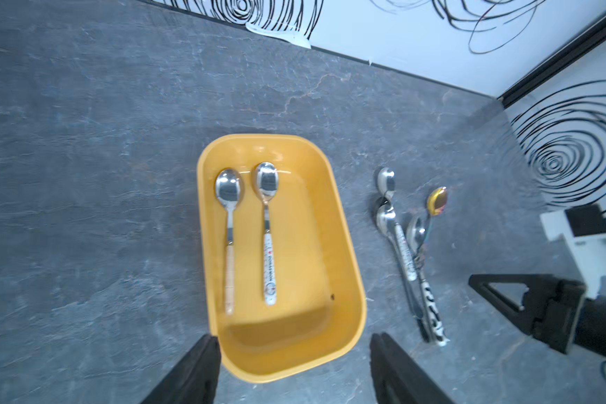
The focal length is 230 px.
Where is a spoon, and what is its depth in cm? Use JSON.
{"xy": [265, 175], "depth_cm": 31.7}
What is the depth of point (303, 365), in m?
0.219
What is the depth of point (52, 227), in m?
0.252
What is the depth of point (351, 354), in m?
0.303
